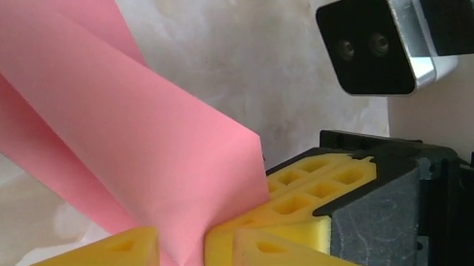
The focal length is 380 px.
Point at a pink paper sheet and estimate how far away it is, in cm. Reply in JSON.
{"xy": [177, 166], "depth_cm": 10.3}
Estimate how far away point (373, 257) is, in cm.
10.5
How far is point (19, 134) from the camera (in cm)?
11.8
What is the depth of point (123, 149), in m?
0.102
